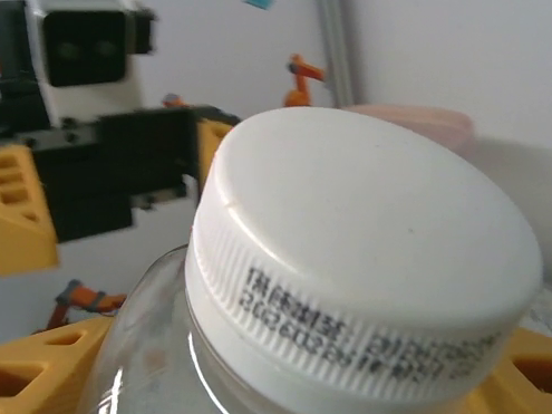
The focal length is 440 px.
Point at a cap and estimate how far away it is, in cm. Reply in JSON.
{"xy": [365, 273], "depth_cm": 4.9}
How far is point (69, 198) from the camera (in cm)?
24.3
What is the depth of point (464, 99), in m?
0.745
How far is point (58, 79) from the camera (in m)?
0.220
